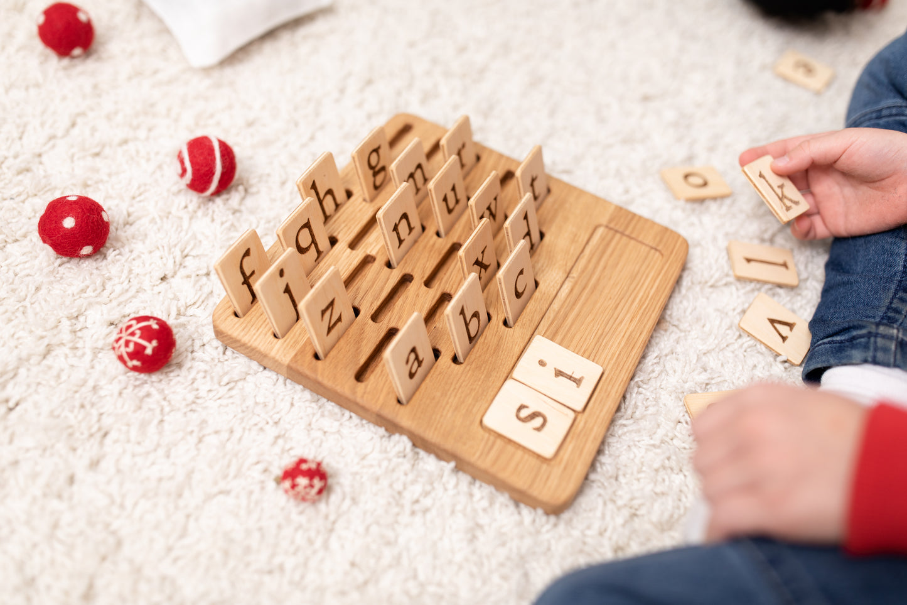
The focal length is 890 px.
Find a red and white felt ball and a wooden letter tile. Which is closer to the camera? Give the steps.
Red and white felt ball: at (75, 225), depth ≈ 53.6 cm
Wooden letter tile: at (409, 357), depth ≈ 48.3 cm
Depths: 48.3 < 53.6
Answer: wooden letter tile
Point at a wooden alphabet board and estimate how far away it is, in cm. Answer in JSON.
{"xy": [456, 398], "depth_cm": 49.7}
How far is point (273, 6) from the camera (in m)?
0.686
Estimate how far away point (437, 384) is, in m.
0.501
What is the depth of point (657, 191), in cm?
63.7
